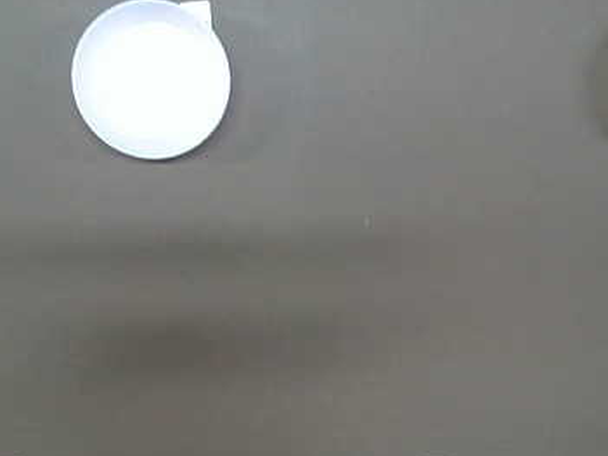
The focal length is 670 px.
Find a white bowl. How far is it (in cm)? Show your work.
Position in the image: (149, 68)
Opposite edges: (73, 78), (229, 78)
Size in the image = 229 - 73 = 156 px
True size ~ 12.0 cm
Depth = focal length * true size / size in the image = 670 * 12.0 / 156 = 51.5 cm
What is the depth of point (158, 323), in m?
0.59
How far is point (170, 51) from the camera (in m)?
0.55
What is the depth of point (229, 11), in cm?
54.9
